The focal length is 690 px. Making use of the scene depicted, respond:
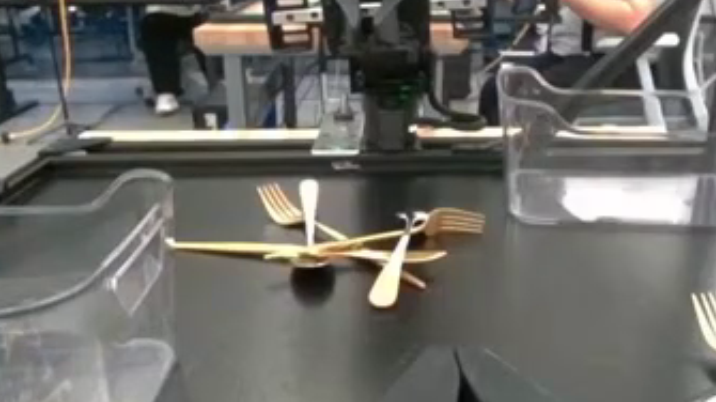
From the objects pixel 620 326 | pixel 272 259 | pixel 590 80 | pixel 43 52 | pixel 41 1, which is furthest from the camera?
pixel 43 52

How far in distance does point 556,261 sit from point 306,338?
0.675ft

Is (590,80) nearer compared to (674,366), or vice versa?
(674,366)

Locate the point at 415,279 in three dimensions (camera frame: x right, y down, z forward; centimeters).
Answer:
(4.1, 5.6, 48.9)

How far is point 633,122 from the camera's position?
574 millimetres

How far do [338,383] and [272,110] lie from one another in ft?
8.474

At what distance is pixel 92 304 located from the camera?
27.6 centimetres

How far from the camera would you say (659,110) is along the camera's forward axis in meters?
0.571

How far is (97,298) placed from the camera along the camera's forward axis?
277 millimetres

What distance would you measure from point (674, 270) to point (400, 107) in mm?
334

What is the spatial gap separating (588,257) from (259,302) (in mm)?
246

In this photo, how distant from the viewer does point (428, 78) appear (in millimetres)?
718

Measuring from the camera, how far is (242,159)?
0.741 m

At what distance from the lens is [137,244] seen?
31.2cm

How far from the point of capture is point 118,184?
39.4cm

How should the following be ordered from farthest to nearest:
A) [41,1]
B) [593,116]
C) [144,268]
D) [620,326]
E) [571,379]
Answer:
1. [41,1]
2. [593,116]
3. [620,326]
4. [571,379]
5. [144,268]

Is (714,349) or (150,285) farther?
(714,349)

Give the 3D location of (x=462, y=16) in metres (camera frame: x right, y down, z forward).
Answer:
(0.085, -0.148, 0.568)

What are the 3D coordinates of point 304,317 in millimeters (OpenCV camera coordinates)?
(-34, 75, 441)

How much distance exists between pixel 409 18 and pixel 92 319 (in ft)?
1.135

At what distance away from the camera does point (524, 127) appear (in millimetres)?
582

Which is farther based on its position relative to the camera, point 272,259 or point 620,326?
point 272,259

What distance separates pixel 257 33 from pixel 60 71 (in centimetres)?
282.1
